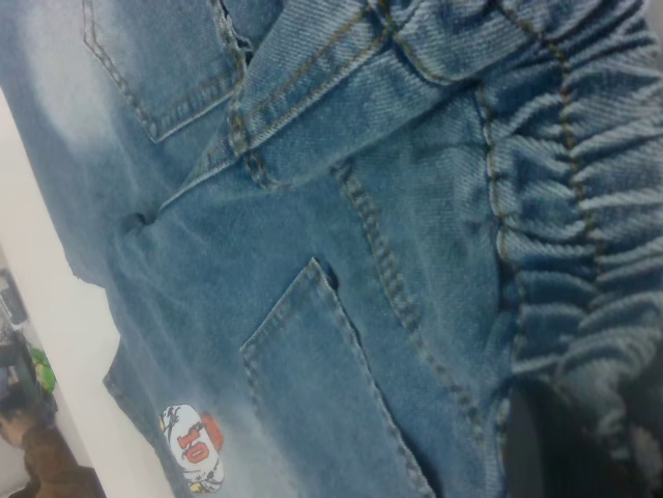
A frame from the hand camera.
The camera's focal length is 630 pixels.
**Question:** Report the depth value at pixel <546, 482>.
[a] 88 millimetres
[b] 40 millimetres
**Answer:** [a] 88 millimetres

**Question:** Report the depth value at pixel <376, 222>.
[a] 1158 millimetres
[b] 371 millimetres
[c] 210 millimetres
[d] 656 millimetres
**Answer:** [c] 210 millimetres

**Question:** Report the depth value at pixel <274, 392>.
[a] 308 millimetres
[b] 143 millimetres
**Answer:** [a] 308 millimetres

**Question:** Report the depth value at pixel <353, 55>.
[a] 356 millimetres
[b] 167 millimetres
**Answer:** [b] 167 millimetres

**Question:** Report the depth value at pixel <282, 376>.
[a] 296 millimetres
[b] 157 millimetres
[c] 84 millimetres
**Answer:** [a] 296 millimetres

